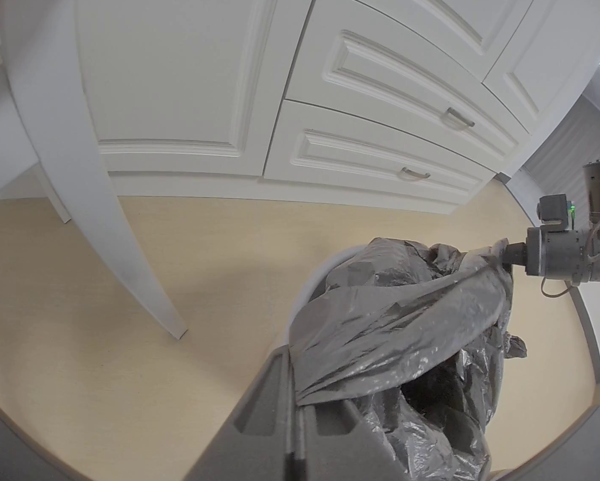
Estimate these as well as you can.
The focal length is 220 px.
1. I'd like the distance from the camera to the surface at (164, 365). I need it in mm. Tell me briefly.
285 mm from the camera.
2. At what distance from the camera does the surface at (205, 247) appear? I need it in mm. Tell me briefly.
Roughly 424 mm.
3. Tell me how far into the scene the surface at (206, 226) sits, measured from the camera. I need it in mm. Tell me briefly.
It's 450 mm away.
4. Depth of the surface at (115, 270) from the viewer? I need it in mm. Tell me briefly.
The surface at (115, 270) sits about 117 mm away.
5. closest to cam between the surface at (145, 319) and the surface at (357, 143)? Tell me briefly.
It looks like the surface at (145, 319) is nearer.
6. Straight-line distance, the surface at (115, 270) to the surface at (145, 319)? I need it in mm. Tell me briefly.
Straight line: 265 mm.
